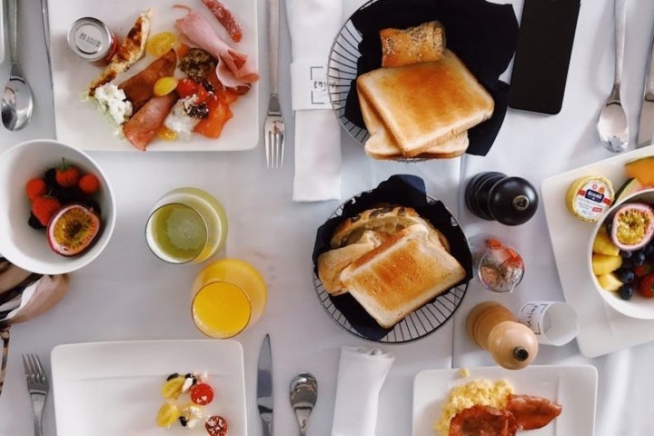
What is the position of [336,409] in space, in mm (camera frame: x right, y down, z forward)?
(18, 357, 1131)

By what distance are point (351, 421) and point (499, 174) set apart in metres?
0.53

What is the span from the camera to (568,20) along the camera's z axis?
1114 mm

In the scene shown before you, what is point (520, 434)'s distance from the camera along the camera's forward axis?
3.92ft

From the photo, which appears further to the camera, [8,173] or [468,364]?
[468,364]

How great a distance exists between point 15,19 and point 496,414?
110 centimetres

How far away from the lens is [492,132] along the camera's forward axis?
104 centimetres

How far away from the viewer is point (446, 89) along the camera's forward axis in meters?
1.04

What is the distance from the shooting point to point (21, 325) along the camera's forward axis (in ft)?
3.57

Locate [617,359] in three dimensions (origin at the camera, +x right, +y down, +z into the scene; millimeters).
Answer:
(576, 280, 1201)

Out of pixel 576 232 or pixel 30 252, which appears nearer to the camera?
pixel 30 252

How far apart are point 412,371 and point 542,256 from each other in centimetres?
34

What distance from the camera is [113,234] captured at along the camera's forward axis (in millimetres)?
1087

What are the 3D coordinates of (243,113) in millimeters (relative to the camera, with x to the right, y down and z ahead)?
(-143, -179, 1041)

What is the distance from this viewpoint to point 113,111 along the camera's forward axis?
39.5 inches

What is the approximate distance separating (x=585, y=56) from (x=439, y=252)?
0.49m

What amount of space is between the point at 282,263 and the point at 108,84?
0.43m

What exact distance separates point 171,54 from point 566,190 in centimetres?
76

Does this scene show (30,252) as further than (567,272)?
No

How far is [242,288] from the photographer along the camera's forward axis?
3.46 feet

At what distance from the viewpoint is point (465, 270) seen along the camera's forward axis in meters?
1.04
